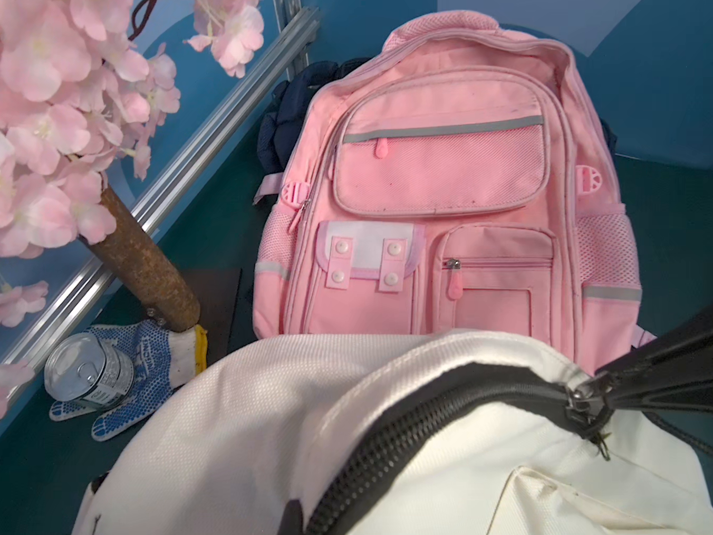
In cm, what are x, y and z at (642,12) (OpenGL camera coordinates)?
(32.3, 27.3, -47.9)

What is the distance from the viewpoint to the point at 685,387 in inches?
6.14

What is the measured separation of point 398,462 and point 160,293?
0.35 meters

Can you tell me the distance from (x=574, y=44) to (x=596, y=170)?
0.639 ft

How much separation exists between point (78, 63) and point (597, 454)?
1.050 feet

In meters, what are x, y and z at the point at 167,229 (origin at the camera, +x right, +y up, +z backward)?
(-0.292, 0.053, -0.513)

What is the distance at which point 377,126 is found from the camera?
0.45 m

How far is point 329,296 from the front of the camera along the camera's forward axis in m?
0.39

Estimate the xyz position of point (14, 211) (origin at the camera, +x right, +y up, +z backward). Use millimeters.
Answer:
(-161, 25, -148)

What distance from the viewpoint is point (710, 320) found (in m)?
0.16

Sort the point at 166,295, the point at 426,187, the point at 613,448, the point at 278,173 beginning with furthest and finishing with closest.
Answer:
the point at 278,173, the point at 426,187, the point at 166,295, the point at 613,448

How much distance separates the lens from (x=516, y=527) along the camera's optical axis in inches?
7.68

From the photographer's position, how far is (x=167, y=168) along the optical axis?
0.49 metres

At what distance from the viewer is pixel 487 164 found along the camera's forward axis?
427 millimetres

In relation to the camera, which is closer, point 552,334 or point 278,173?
point 552,334

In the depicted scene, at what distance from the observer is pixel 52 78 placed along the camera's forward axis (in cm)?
15.0

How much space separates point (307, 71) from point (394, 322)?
394 millimetres

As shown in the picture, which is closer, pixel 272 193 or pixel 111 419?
pixel 111 419

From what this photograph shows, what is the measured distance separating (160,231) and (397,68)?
1.278ft

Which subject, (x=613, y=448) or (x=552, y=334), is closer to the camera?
(x=613, y=448)

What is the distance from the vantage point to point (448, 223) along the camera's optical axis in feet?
1.36

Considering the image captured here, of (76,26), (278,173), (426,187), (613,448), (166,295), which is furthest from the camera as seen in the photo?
(278,173)

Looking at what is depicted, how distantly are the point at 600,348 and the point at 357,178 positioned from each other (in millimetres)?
304
